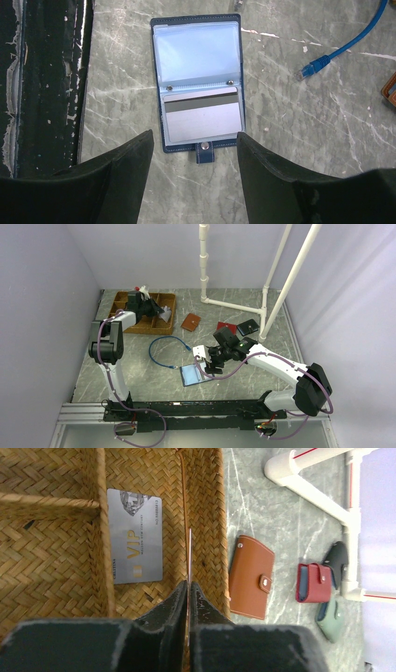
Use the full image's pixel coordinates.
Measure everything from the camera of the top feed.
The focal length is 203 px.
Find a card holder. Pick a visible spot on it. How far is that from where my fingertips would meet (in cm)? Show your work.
Where the fingertips would meet: at (193, 136), depth: about 14.9 cm
Card holder: at (198, 84), depth: about 23.3 cm
Forward = object depth - fingertip depth = 23.3 - 14.9 = 8.4 cm
Right of the fingertips: about 0.2 cm
Down from the fingertips: about -4.9 cm
Total distance = sqrt(forward^2 + right^2 + down^2) = sqrt(8.4^2 + 0.2^2 + (-4.9)^2) = 9.7 cm
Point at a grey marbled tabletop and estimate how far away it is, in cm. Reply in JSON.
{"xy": [289, 116], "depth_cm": 26.1}
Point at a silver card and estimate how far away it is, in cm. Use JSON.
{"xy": [203, 116], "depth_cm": 23.7}
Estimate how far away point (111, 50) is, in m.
0.23
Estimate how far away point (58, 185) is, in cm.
5.2
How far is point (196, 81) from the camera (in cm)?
23.2
